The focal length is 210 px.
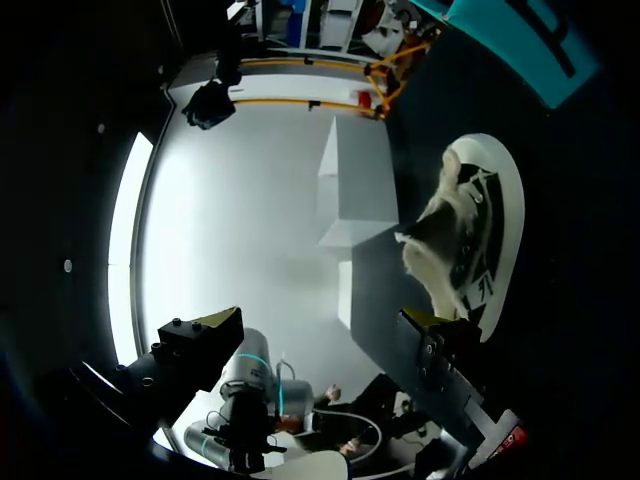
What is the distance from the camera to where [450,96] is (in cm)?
23.7

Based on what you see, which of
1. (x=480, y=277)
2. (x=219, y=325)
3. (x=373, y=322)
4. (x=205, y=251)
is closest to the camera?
(x=219, y=325)

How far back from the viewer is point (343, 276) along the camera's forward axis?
4.996 ft

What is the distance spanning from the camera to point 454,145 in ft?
0.611

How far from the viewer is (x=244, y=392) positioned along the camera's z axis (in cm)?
26.5

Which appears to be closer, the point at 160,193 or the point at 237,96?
the point at 160,193

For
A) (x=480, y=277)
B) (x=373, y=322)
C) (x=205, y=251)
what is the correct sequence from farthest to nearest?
(x=205, y=251)
(x=373, y=322)
(x=480, y=277)

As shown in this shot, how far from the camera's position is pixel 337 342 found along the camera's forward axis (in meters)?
1.554

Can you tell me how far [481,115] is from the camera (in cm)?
18.5

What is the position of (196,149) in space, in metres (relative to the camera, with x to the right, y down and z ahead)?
(-1.277, -0.905, 1.750)

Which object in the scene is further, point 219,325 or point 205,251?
point 205,251

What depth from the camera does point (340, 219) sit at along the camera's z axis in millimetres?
438

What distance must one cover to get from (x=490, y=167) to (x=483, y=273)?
105mm

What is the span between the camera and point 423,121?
1.081 ft

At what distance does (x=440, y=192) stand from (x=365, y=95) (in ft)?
7.478

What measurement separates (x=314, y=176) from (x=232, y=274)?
3.529 feet

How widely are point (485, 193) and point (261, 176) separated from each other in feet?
5.907

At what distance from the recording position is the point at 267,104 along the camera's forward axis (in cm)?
190.8

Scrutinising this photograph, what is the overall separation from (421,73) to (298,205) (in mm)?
1482

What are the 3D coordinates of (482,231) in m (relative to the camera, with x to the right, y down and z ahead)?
(0.150, -0.006, 0.155)

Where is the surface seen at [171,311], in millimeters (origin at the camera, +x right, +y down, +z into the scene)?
(-1349, 662, 1467)

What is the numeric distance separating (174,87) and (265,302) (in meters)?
2.863

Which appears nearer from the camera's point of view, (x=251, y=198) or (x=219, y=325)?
(x=219, y=325)
